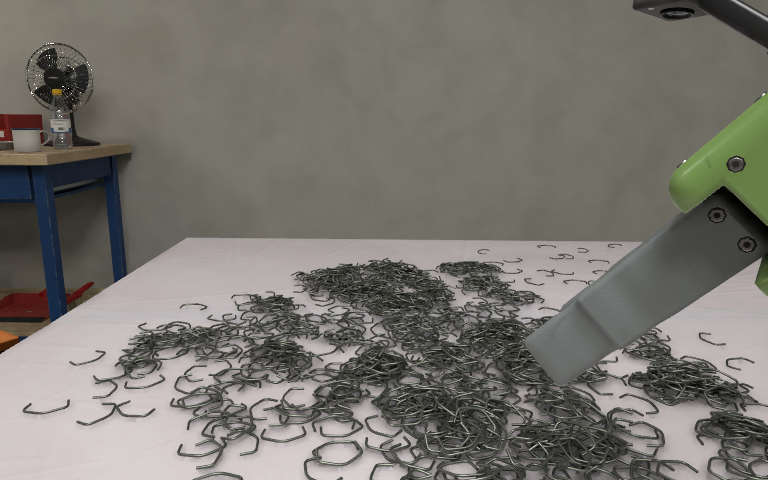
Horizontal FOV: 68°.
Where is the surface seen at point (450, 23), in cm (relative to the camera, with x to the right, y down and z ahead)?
(28.3, -92.2, 241.7)

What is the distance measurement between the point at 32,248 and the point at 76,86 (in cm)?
86.5

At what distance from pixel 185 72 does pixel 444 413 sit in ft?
7.602

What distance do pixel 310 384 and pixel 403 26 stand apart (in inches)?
83.20

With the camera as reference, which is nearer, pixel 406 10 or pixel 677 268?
pixel 677 268

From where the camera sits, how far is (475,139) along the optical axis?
8.277 ft

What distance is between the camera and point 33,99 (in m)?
2.485

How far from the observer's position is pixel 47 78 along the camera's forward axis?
2193mm

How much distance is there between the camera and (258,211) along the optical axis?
259.3cm

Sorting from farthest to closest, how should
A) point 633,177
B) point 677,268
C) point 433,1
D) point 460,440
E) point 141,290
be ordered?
point 633,177 → point 433,1 → point 141,290 → point 460,440 → point 677,268

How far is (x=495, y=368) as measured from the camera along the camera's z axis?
633 millimetres

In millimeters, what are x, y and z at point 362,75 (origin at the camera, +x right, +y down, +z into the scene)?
(-93, -714, 2463)

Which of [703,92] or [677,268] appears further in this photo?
[703,92]

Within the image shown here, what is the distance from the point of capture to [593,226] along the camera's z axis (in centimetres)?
260.8

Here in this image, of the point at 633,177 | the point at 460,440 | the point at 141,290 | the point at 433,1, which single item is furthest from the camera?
the point at 633,177

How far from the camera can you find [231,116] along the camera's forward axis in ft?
8.205

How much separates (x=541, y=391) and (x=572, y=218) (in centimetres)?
216.3

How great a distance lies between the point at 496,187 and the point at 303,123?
2.987 ft

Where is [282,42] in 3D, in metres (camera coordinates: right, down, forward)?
(-0.435, -0.847, 2.434)

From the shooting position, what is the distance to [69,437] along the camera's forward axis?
499mm

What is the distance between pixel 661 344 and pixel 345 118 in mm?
1983

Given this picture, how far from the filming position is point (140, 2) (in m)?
2.399
